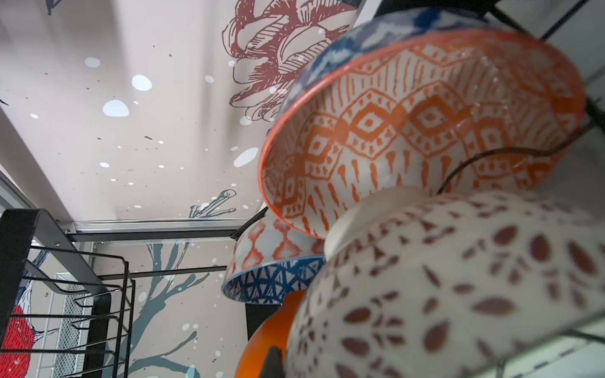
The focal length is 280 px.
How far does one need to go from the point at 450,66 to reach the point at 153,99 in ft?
1.197

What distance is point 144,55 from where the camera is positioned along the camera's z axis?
1.052 ft

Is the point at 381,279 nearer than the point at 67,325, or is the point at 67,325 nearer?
the point at 381,279

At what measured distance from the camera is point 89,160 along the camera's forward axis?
0.447 meters

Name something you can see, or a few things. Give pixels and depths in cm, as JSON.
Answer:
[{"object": "orange-red patterned bowl", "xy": [414, 124], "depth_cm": 15.6}, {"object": "white lattice bowl", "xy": [481, 299], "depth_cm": 4.8}]

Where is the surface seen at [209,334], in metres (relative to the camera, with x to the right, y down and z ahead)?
(-0.210, 0.305, 0.618)

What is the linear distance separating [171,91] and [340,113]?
0.301 metres

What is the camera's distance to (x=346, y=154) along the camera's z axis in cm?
16.6

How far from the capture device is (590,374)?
11.0 cm

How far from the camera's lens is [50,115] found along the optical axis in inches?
14.35

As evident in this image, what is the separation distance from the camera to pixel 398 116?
15.4 cm

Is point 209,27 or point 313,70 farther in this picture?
point 209,27

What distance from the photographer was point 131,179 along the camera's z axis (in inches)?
20.02

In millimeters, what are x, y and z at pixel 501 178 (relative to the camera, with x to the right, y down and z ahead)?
(91, -4, 133)

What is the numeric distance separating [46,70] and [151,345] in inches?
19.83

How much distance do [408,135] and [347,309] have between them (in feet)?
0.402

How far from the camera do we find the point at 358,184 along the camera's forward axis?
17.0cm

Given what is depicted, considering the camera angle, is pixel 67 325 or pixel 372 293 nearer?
pixel 372 293
